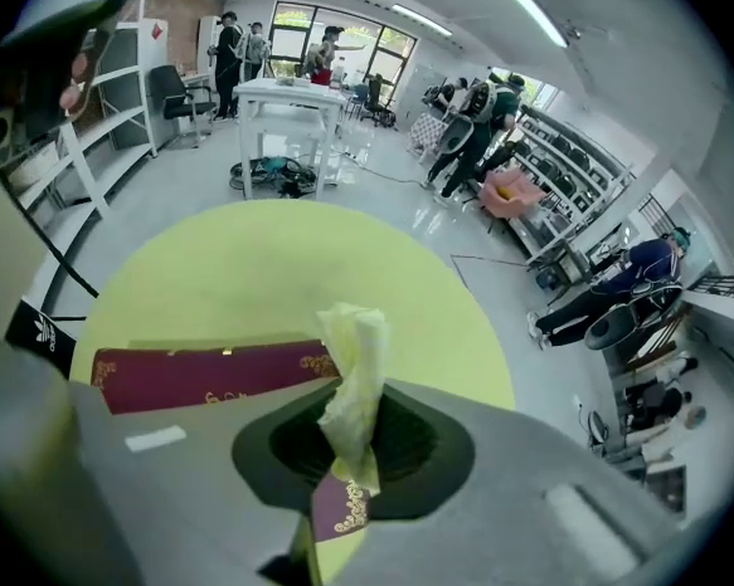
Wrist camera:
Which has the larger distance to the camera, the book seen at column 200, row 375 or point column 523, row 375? Point column 523, row 375.
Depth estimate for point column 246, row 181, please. 98.4 cm.
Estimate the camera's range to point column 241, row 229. 22.3 cm.
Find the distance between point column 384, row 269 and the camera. 26.9 cm.
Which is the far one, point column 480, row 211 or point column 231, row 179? Point column 480, row 211.
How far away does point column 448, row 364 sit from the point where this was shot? 23.2 cm.
